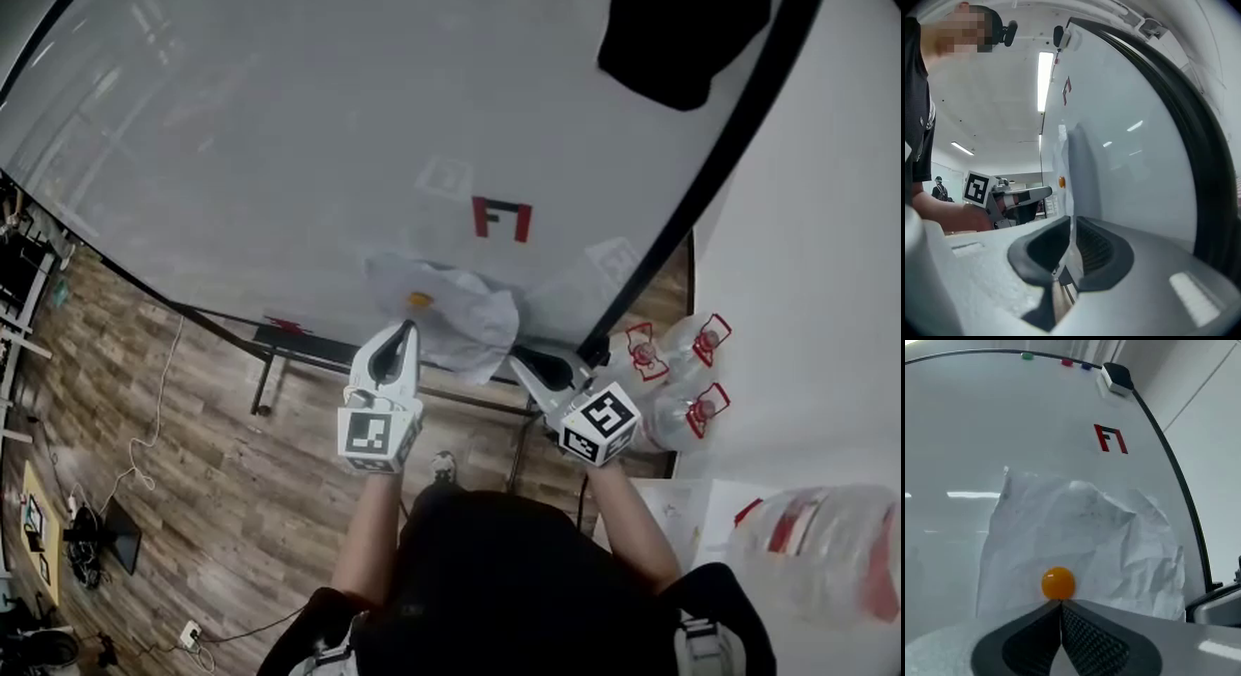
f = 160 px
1. So how far away from us is the orange magnet near (1057, 584) in this picture in cm? Tell me briefly.
12.8 centimeters from the camera.
2. Estimate how far the paper near (1085, 536) lies from the orange magnet near (1057, 584) in the physical scene. Report lengths in cm. Tell me briefly.
About 5.5 centimeters, straight-line.
3. Guess how far the paper near (1085, 536) is from the lens. Report lengths in cm. Tell me briefly.
About 15.6 centimeters from the camera.
4. Is point (1007, 389) nearer to the camera than point (1002, 425), or the other way round? Tell me briefly.
Point (1002, 425) is closest.
